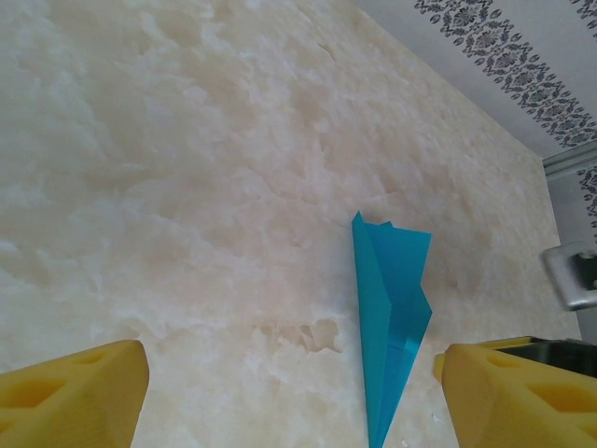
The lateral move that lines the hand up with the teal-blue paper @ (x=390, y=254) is 86 millimetres right.
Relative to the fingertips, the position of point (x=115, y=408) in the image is lower.
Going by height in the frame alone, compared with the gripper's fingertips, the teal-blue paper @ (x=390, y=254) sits higher.
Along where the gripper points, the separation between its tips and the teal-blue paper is 220 millimetres.
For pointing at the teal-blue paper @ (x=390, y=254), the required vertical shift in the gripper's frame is down.
